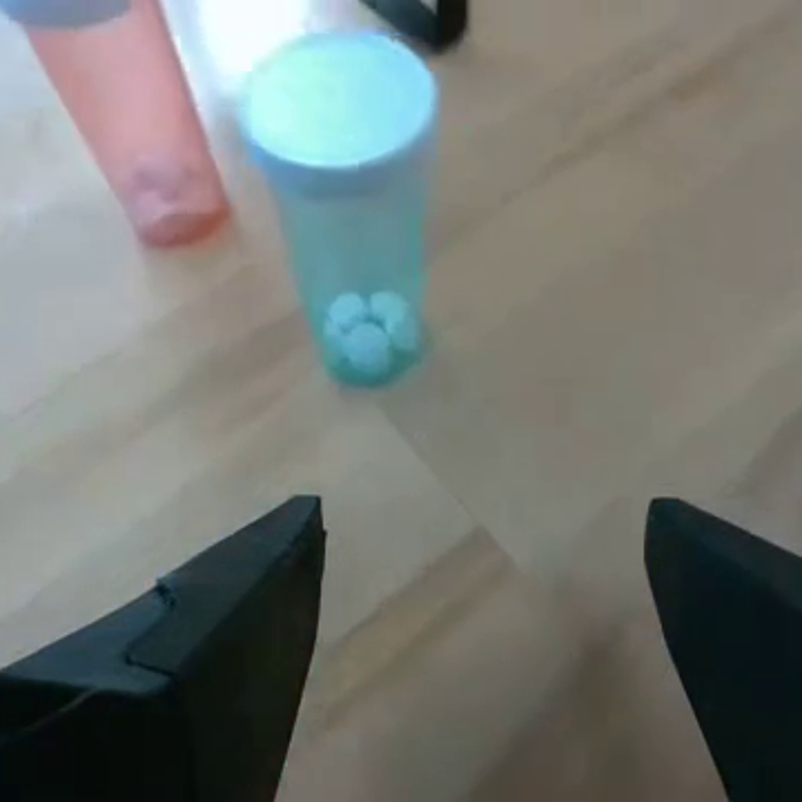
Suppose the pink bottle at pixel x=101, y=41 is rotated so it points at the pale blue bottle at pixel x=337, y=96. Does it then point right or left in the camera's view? right
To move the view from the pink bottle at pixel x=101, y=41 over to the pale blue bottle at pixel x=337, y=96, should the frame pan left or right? right
